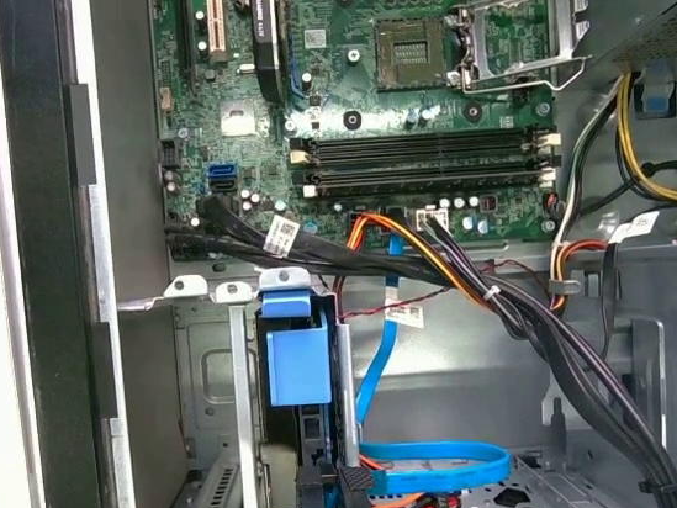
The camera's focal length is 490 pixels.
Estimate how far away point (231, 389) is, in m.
0.327
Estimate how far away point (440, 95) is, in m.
0.302
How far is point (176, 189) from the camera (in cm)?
29.9
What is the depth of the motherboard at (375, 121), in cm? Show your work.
True size ≈ 24.5 cm
Opposite edges: (159, 121), (553, 121)
Size in pixels = 553 - 159 = 394 px
Depth = focal length × true size / size in pixels = 490 × 24.5 / 394 = 30.5 cm
